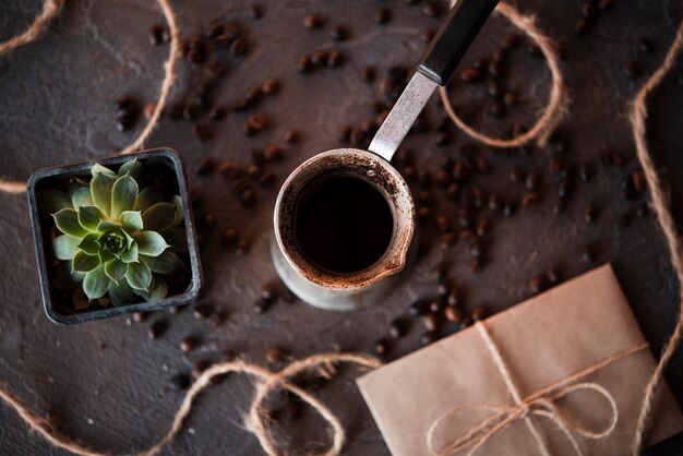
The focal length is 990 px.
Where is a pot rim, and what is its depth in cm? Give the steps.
Position in the image: (373, 177)
Endpoints: (286, 260), (403, 178)
Apparent span = √((403 − 286)² + (260 − 178)²) = 143 px
Real span ≈ 6.6 cm
Distance from the camera = focal length × real span ÷ apparent span = 990 × 6.6 ÷ 143 = 45.7 cm
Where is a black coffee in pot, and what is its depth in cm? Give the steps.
Position in the image: (343, 224)
Endpoints: (301, 198), (385, 250)
Apparent span = √((385 − 301)² + (250 − 198)²) = 99 px
Real span ≈ 4.8 cm
Distance from the camera = focal length × real span ÷ apparent span = 990 × 4.8 ÷ 99 = 48.0 cm
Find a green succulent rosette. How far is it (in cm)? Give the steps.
Position in the image: (116, 236)
Endpoints: (71, 186), (166, 294)
Apparent span = √((166 − 71)² + (294 − 186)²) = 144 px
Real span ≈ 6.7 cm
Distance from the camera = focal length × real span ÷ apparent span = 990 × 6.7 ÷ 144 = 46.1 cm
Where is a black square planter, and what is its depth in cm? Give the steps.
Position in the image: (45, 223)
Endpoints: (40, 286), (184, 181)
Apparent span = √((184 − 40)² + (286 − 181)²) = 178 px
Real span ≈ 8.5 cm
Distance from the camera = focal length × real span ÷ apparent span = 990 × 8.5 ÷ 178 = 47.3 cm
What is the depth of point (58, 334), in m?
0.540
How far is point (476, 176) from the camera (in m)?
0.547
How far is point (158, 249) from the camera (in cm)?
46.0
